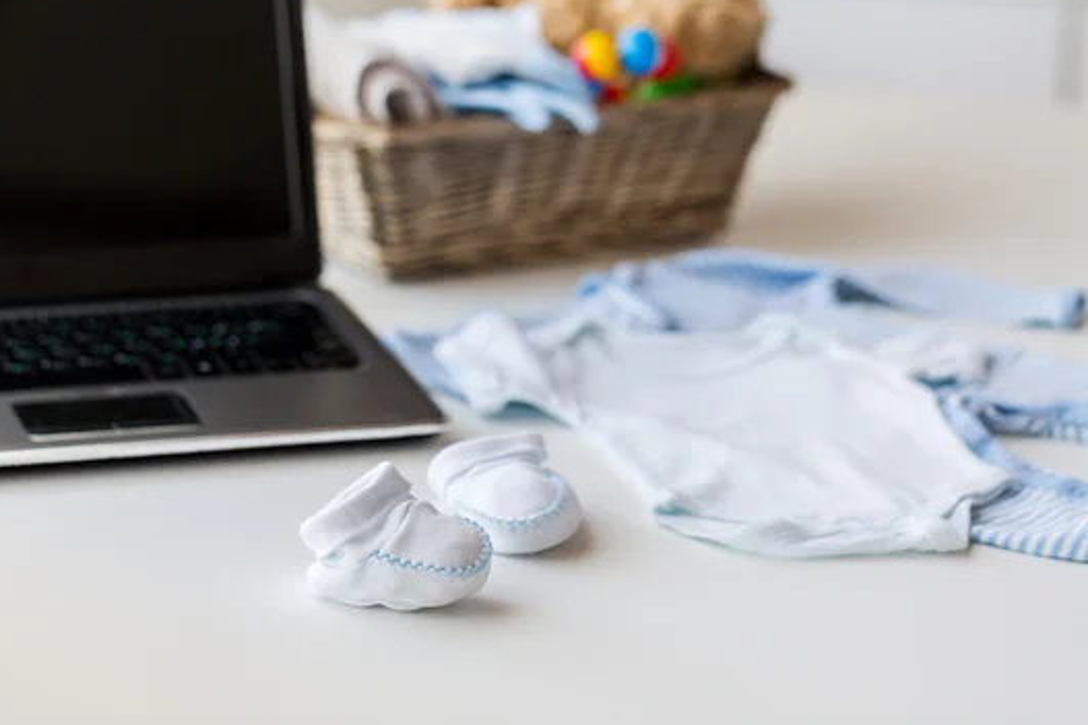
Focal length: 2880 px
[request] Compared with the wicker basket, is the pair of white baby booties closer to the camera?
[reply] Yes
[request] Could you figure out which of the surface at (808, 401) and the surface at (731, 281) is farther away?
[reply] The surface at (731, 281)
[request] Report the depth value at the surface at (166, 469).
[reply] Roughly 146 cm
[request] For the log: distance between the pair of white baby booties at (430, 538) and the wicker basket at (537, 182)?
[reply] Roughly 56 cm
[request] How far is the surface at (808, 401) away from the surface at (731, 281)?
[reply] Roughly 26 cm
